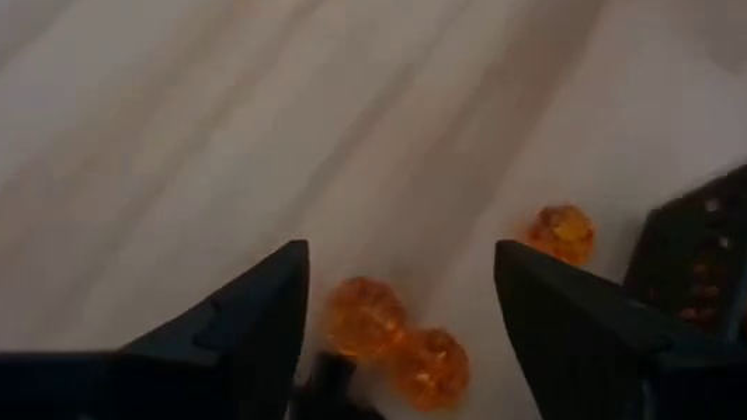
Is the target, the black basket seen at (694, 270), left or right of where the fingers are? Right
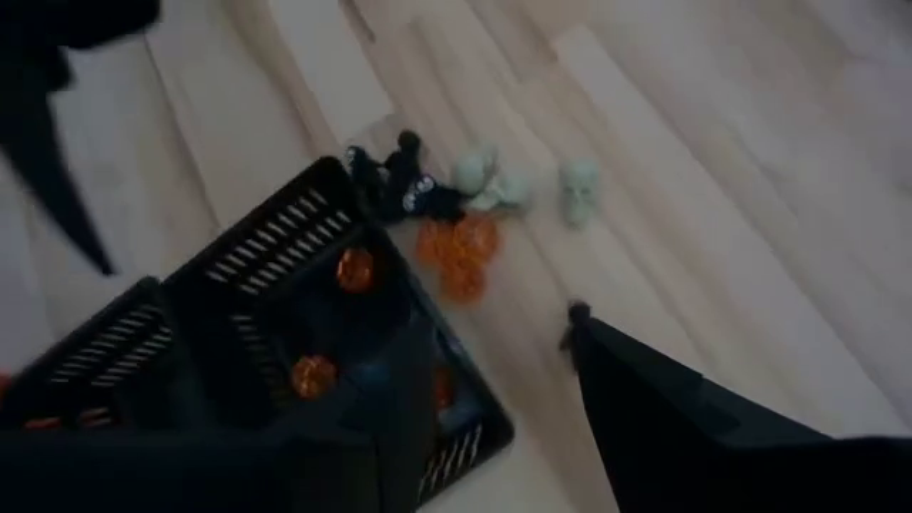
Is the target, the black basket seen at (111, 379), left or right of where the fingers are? Left
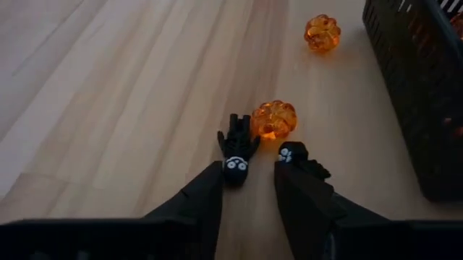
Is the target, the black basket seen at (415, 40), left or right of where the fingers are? Right
